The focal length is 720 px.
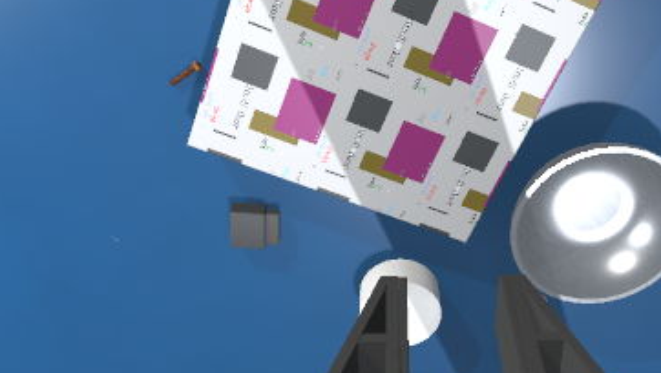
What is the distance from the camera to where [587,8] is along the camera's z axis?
320 millimetres

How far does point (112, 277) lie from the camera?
0.439m

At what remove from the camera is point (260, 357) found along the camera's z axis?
0.464 meters

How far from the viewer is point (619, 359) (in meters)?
0.449

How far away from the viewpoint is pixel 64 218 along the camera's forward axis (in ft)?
1.380
